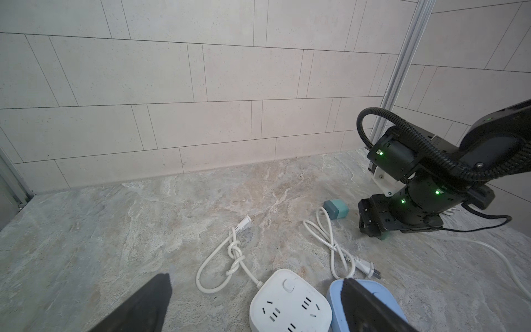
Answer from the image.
**Question:** Which of the white power strip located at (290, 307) or the blue socket block located at (336, 208) would a wiper moving downward from the image's top border reach sooner?
**Answer:** the blue socket block

**Question:** If someone viewed this photo upside down, would the white power strip look higher than the blue socket block located at (336, 208) to them?
**Answer:** yes

**Question:** Would the blue socket block located at (336, 208) need a longer hook than the white power strip to pull it in to the camera?
**Answer:** yes

**Question:** Would it be correct to say the blue socket block located at (336, 208) sits farther from the lens than the white power strip?
**Answer:** yes

